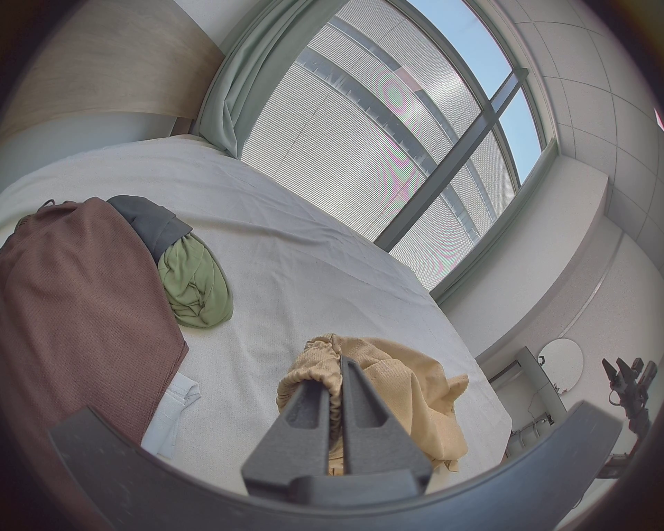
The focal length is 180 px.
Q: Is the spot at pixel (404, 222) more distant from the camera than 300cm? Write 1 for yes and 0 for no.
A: 0
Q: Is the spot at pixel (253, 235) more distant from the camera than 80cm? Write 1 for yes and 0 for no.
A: 0
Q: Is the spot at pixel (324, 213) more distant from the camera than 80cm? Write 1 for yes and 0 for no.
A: 1
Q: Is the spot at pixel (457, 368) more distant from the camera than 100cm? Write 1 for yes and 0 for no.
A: 0
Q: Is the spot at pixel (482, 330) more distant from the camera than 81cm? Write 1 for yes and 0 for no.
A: 1
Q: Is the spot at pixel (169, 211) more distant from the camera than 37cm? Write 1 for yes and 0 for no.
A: 0
